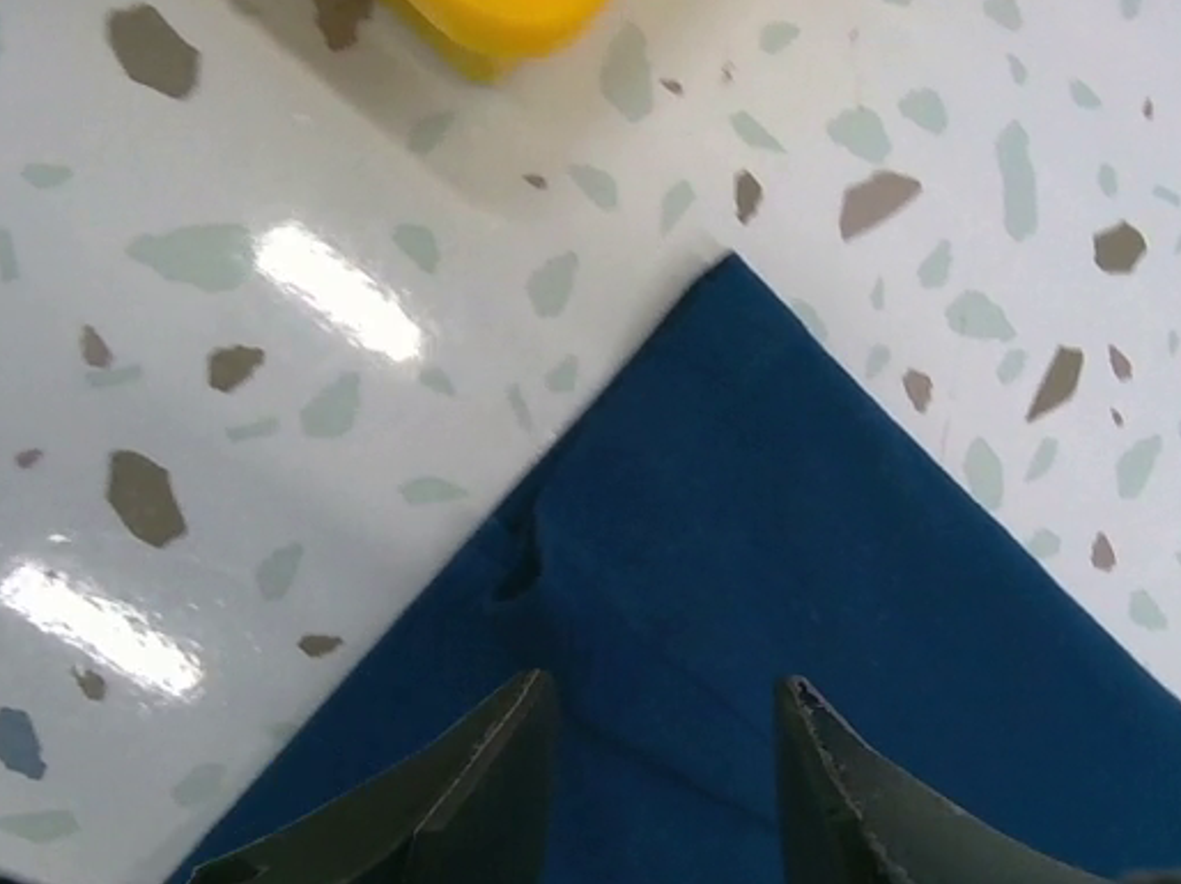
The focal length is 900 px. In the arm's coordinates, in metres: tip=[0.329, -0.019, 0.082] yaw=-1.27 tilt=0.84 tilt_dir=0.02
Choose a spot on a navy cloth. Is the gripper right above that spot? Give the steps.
Navy cloth: pixel (734, 529)
Going straight down, the gripper lands at: (586, 637)
Error right in the image ≈ 0.037 m
Error up in the image ≈ 0.025 m
Image right, in the arm's axes = (cos(yaw), sin(yaw)) = (cos(-1.27), sin(-1.27)) = (0.296, -0.955)
Image up, in the arm's axes = (-sin(yaw), cos(yaw)) = (0.955, 0.296)
Move = error right × image right + error up × image up = 0.037 × (0.296, -0.955) + 0.025 × (0.955, 0.296) = (0.035, -0.028) m
Target = tip + move = (0.329, -0.019) + (0.035, -0.028) = (0.364, -0.047) m
Length of the move = √(0.035² + (-0.028)²) = 0.045 m
Lined up (within 0.02 m)? 0.045 ≥ 0.02, so no
